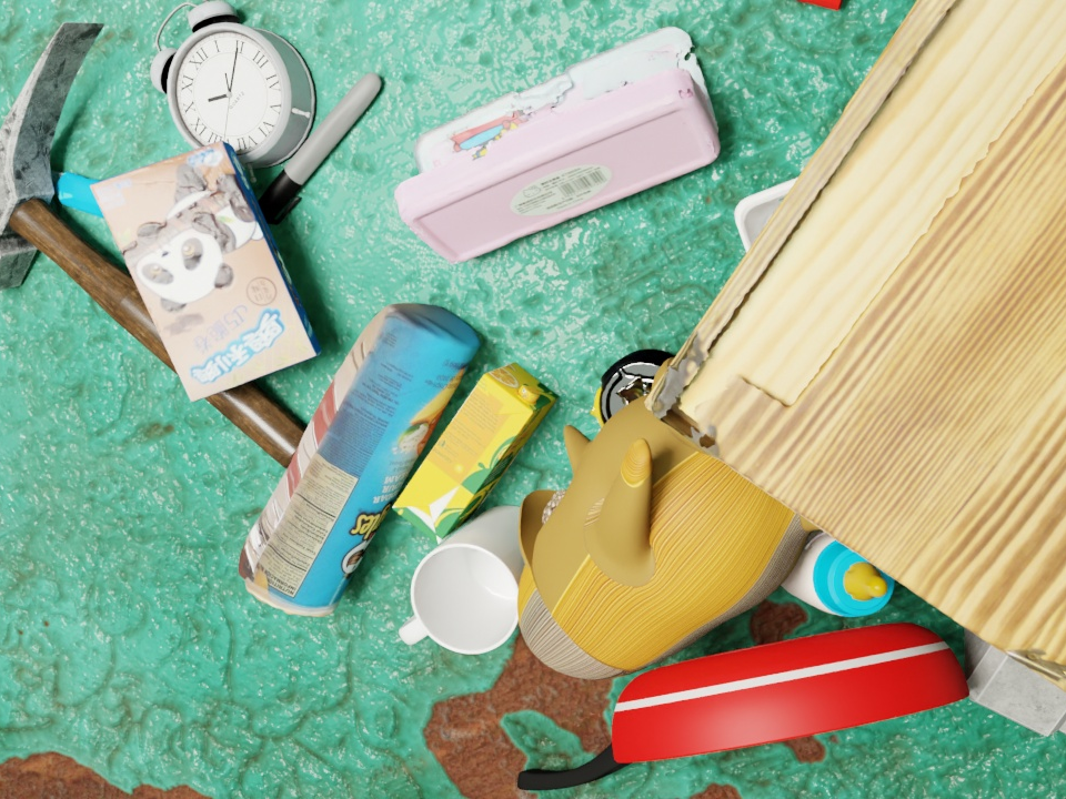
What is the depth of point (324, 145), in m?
0.69
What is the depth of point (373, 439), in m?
0.66
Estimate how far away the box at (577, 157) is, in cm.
64.7
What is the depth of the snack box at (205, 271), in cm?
67.2
